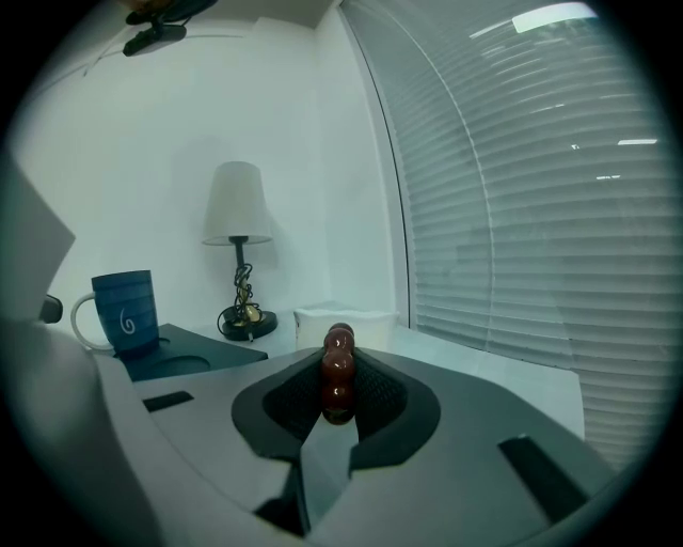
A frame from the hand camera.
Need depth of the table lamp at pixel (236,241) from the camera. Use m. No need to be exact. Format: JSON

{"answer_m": 0.32}

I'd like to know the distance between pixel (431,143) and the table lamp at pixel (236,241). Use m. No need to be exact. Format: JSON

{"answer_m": 0.45}

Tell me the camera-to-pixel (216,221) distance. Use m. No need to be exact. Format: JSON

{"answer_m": 0.26}

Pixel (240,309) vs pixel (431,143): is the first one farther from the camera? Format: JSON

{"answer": true}

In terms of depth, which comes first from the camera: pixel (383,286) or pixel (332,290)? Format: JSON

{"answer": "pixel (383,286)"}

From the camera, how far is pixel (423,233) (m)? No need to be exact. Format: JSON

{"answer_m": 0.29}

